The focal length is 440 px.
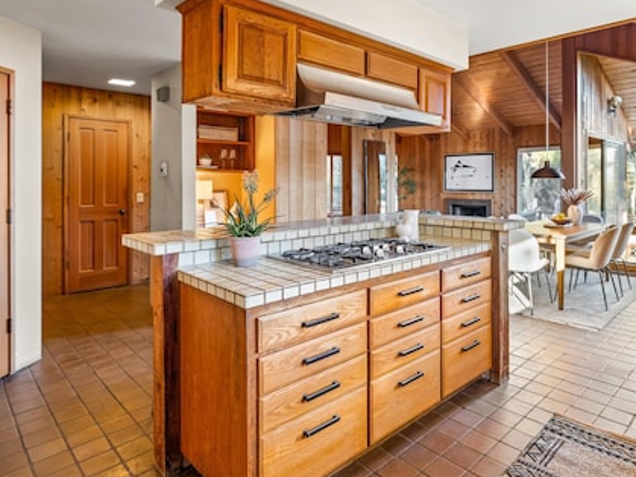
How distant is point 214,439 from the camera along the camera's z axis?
1881mm

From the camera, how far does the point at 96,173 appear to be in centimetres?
554

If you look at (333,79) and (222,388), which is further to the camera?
(333,79)

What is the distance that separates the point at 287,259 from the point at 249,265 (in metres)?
0.21

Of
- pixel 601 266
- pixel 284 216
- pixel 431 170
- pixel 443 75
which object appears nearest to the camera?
pixel 443 75

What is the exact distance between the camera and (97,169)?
5.53 meters

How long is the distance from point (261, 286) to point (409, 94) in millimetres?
1814

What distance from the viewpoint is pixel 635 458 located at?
1.92 metres

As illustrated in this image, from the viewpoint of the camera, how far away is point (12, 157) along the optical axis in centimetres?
327

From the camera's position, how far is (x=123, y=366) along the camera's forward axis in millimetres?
3385

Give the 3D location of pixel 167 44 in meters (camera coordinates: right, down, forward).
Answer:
(-1.21, -1.60, 3.72)

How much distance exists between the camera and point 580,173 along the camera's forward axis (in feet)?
18.5

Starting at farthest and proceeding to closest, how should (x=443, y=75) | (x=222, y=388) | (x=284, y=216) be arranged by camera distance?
(x=284, y=216), (x=443, y=75), (x=222, y=388)

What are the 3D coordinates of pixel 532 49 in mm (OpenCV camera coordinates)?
(3133, -2770, 5900)

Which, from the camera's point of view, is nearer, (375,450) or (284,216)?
(375,450)

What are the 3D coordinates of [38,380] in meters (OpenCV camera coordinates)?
(-1.80, 0.92, 3.27)

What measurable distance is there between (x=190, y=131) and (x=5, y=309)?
1.99 metres

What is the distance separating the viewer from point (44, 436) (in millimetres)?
2553

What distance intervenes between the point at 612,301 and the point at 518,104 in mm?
4330

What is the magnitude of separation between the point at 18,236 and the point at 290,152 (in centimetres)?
250

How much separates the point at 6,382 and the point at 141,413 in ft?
3.91

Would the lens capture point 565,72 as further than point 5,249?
Yes

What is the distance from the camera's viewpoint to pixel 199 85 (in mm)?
2129
